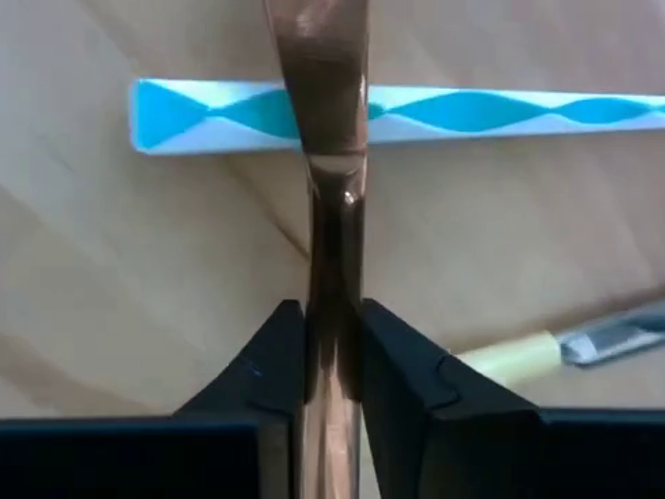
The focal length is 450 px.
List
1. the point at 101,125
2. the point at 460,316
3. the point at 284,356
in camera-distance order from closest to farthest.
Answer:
the point at 284,356, the point at 101,125, the point at 460,316

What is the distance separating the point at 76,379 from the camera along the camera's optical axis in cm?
11.6

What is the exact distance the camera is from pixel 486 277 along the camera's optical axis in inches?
4.73

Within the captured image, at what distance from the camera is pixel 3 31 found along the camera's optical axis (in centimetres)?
8.7

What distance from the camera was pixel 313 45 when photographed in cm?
8.7

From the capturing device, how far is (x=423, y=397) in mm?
66

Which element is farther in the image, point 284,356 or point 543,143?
point 543,143

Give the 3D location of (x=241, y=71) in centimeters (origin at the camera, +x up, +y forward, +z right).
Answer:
(3.9, 9.6, -2.0)

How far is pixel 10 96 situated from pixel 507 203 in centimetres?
11.7

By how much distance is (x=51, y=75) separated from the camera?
91mm

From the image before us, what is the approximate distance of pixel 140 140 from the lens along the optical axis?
0.293 feet

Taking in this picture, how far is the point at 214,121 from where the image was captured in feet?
0.299

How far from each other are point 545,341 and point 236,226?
8.8 centimetres

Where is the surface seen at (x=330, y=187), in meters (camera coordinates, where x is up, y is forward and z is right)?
(0.013, 0.093, -0.001)

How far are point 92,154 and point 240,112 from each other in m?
0.036

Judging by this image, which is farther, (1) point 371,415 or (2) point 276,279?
(2) point 276,279

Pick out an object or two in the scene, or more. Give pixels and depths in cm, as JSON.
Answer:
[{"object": "blue-white striped straw", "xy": [434, 114], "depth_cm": 9.9}, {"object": "copper-toned metal utensil handle", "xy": [323, 83], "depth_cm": 8.9}]

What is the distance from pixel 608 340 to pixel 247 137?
0.111m
